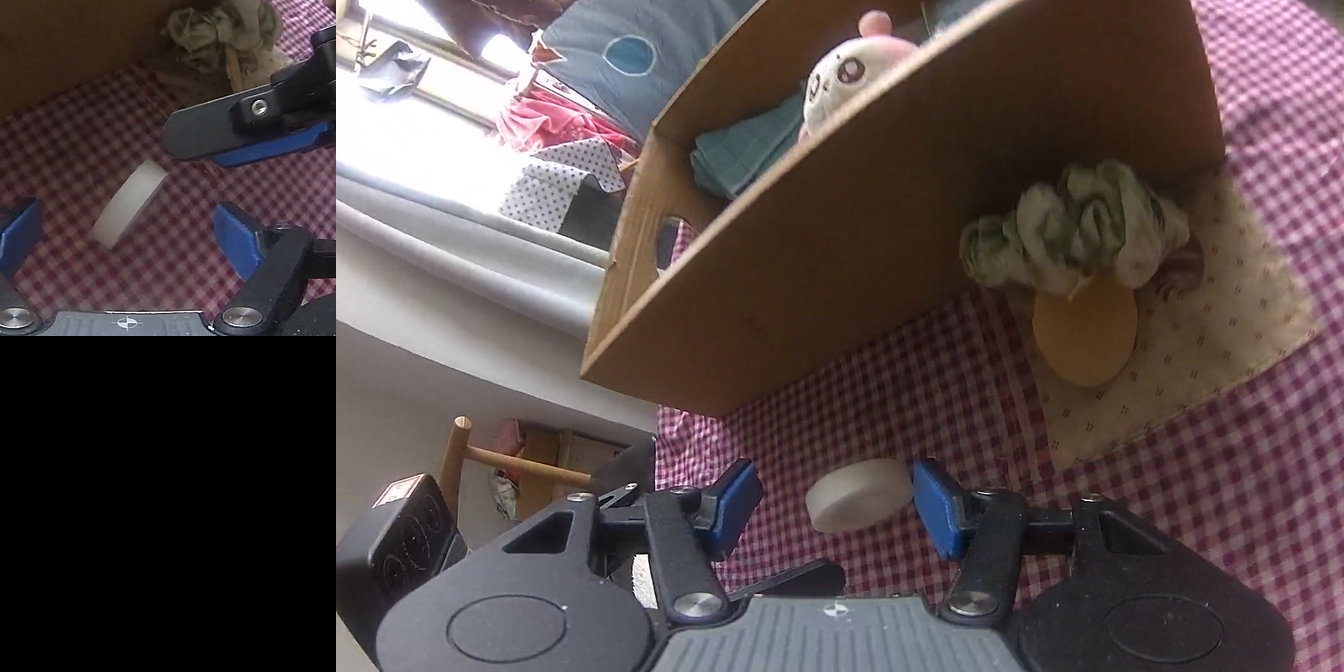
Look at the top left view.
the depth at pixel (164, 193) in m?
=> 0.229m.
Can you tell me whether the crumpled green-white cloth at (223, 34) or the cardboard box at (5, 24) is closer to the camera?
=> The cardboard box.
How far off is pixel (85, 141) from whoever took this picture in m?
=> 0.230m.
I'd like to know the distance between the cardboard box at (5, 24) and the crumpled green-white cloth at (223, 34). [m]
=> 0.133m.
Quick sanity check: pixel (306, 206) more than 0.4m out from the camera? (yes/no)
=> No.
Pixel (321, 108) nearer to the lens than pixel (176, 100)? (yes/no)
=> Yes.
